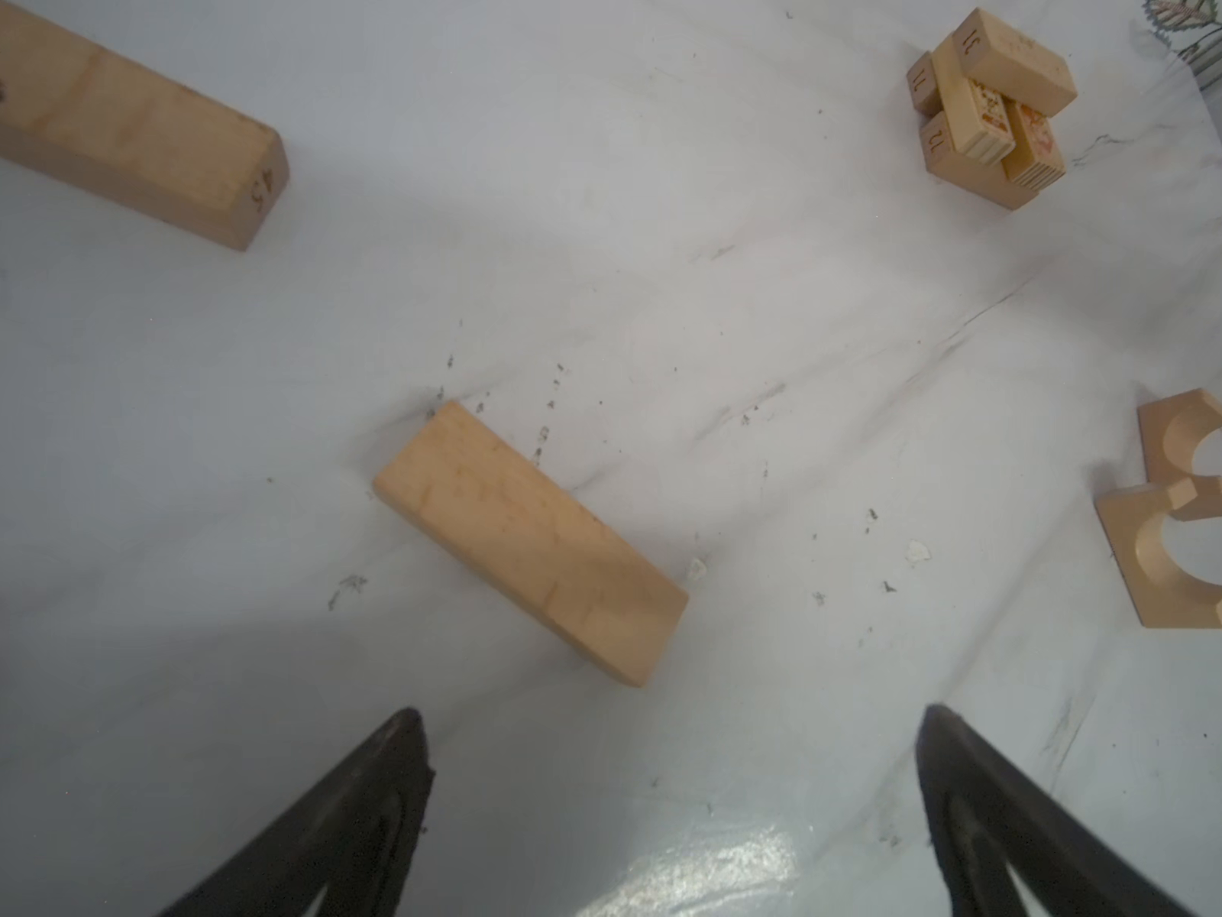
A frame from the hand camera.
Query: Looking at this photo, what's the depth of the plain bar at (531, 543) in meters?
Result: approximately 0.121 m
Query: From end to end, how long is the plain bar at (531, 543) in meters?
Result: approximately 0.075 m
